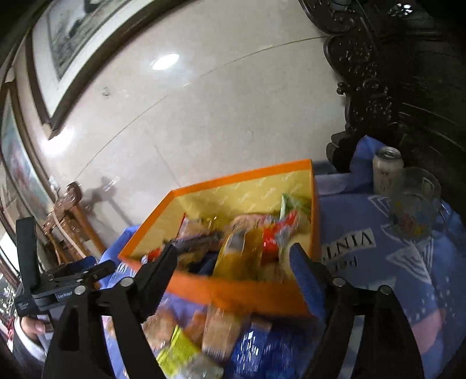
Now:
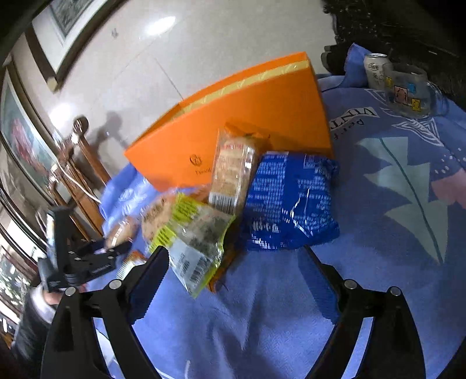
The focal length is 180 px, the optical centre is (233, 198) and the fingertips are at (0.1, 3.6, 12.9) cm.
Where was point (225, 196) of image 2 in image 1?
[215, 350]
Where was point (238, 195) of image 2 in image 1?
[225, 350]
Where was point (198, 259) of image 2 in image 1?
out of view
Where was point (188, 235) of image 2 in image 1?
[188, 374]
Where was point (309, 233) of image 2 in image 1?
out of view
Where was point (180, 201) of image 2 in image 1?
[178, 339]
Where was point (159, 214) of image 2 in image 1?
[158, 330]
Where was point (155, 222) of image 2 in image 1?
[155, 337]
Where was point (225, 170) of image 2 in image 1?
[216, 334]
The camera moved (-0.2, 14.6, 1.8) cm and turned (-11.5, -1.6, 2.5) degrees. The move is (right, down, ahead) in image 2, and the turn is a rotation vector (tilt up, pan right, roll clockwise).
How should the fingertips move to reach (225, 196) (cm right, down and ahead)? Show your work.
Match in image 1: (215, 350)
Lens distortion: too large to triangulate
Depth ≈ 17.0 cm
Right of the camera = (x - centre x) × depth / focal length = (225 - 233) × 17.0 / 180 = -0.8 cm
Down from the camera = (y - centre y) × depth / focal length = (196 - 198) × 17.0 / 180 = -0.2 cm
Offset = (right, down, depth) - fingertips = (-0.8, -0.2, 17.0) - (0.1, 3.6, 12.9) = (-0.9, -3.8, 4.1) cm
If I closed now, would that point be between the fingertips? no
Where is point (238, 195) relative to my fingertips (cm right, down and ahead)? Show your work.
Match in image 1: (225, 350)
Lens distortion: too large to triangulate
Depth ≈ 16.8 cm
Right of the camera = (x - centre x) × depth / focal length = (238 - 233) × 16.8 / 180 = 0.5 cm
Down from the camera = (y - centre y) × depth / focal length = (195 - 198) × 16.8 / 180 = -0.3 cm
Offset = (right, down, depth) - fingertips = (0.5, -0.3, 16.8) - (0.1, 3.6, 12.9) = (0.4, -3.9, 3.9) cm
If I closed now, would that point be between the fingertips? no
